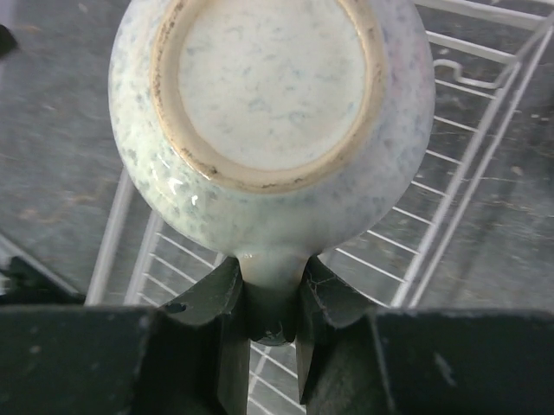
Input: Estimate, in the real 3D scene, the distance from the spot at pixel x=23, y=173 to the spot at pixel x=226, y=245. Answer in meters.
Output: It comes to 0.584 m.
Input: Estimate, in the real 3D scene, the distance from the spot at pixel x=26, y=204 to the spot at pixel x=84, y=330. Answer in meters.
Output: It comes to 0.620 m.
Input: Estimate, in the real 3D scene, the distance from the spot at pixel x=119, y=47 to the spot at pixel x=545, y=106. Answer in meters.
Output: It comes to 0.327 m.
